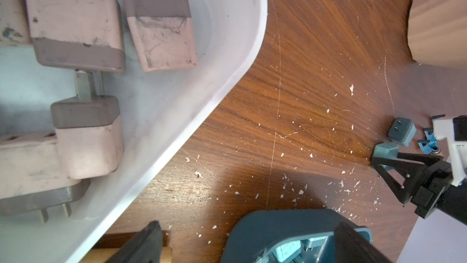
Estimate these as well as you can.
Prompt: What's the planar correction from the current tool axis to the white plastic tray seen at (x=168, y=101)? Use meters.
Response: left 0.068 meters, then up 0.032 meters

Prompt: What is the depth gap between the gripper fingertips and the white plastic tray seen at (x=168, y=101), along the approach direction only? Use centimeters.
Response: 8.1 centimeters

